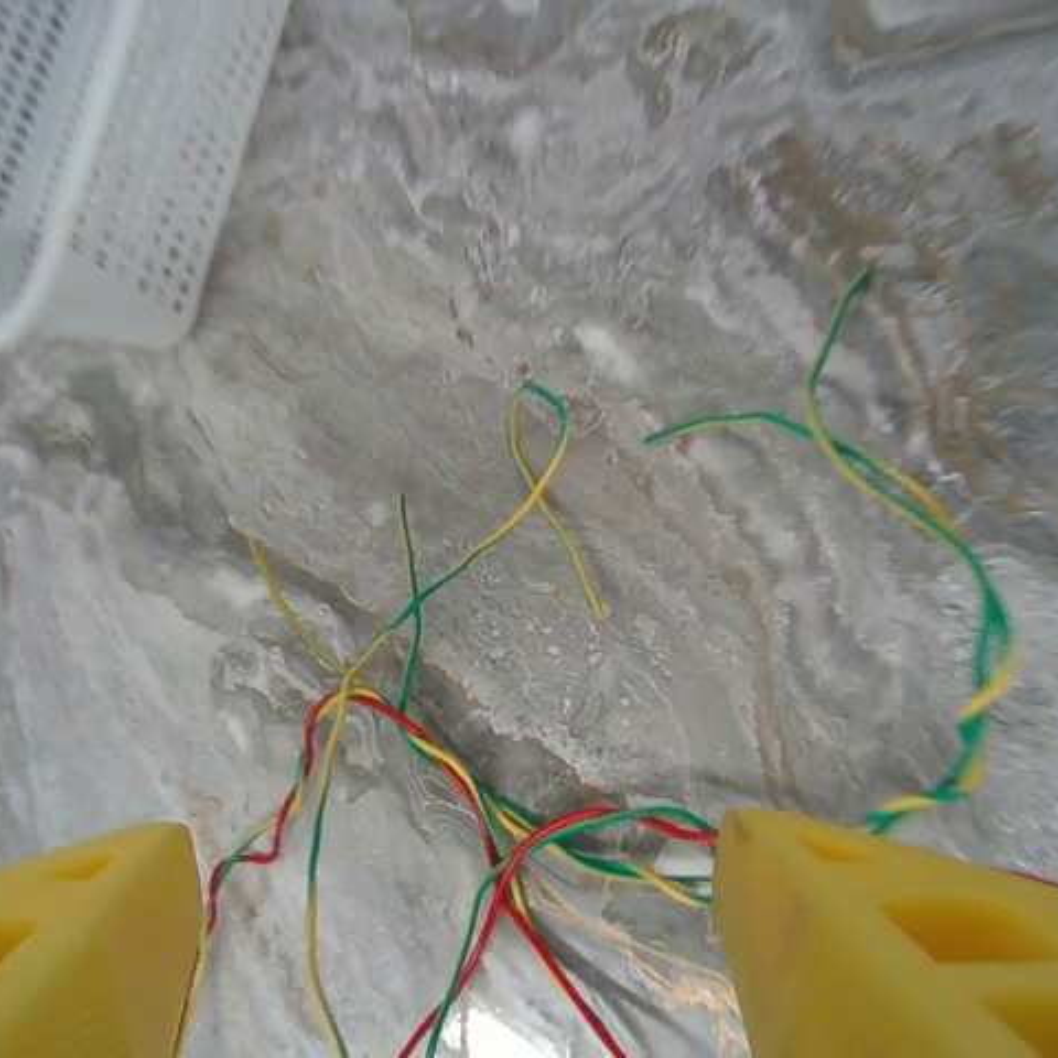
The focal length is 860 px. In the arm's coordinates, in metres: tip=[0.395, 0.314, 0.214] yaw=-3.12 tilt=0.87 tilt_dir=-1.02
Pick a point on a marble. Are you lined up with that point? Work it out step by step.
Marble: at (616, 203)
Going straight down, the gripper lands at: (799, 799)
Offset right in the picture ≈ -0.036 m
Offset up in the picture ≈ 0.219 m
Picture right, in the arm's axes = (cos(yaw), sin(yaw)) = (cos(-3.12), sin(-3.12)) = (-1.000, -0.022)
Picture up, in the arm's axes = (-sin(yaw), cos(yaw)) = (0.022, -1.000)
Move = offset right × picture right + offset up × picture up = -0.036 × (-1.000, -0.022) + 0.219 × (0.022, -1.000) = (0.041, -0.218) m
Target = tip + move = (0.395, 0.314) + (0.041, -0.218) = (0.436, 0.096) m
Distance to move = √(0.041² + (-0.218)²) = 0.222 m
Lined up (within 0.02 m)? 0.222 ≥ 0.02, so no
